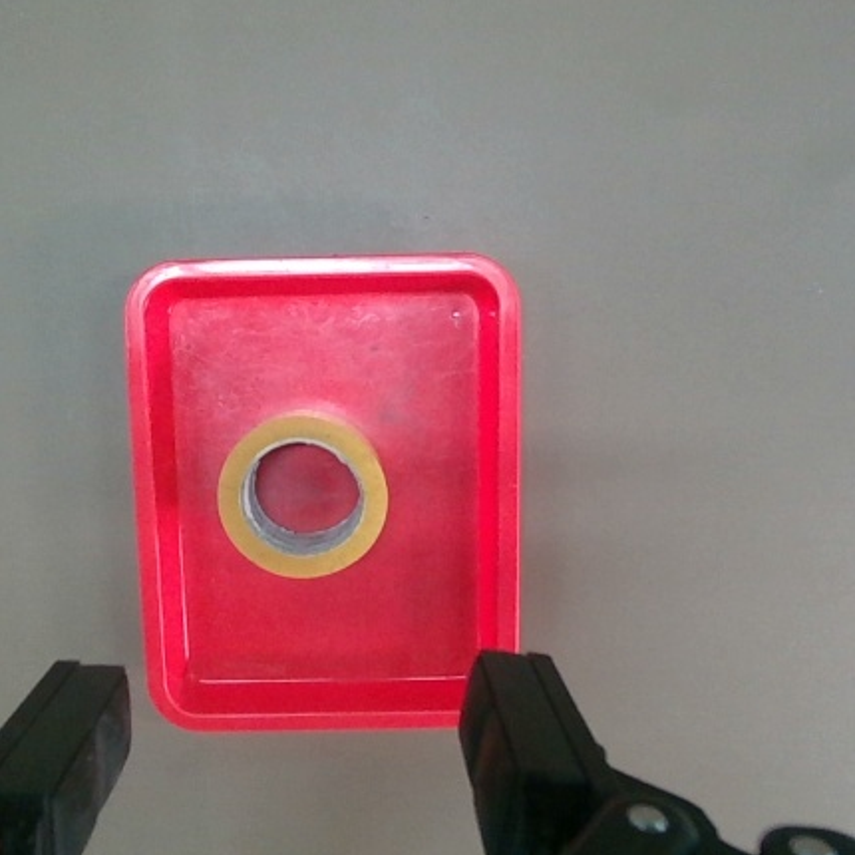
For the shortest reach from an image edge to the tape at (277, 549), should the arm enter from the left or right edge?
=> Left
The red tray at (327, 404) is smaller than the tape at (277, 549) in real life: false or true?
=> False
